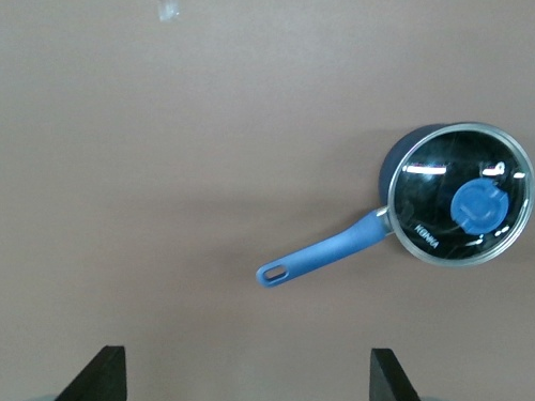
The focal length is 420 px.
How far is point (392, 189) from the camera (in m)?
0.48
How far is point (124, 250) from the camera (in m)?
0.59
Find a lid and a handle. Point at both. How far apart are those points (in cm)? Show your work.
Lid: at (461, 194), depth ~ 44.0 cm
Handle: at (371, 229), depth ~ 49.5 cm
Difference across the image ~ 9.3 cm
Depth difference = 49.5 - 44.0 = 5.5 cm
Straight-line distance = sqrt(difference across the image**2 + depth difference**2) = sqrt(9.3**2 + 5.5**2) = 10.8 cm
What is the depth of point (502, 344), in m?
0.62
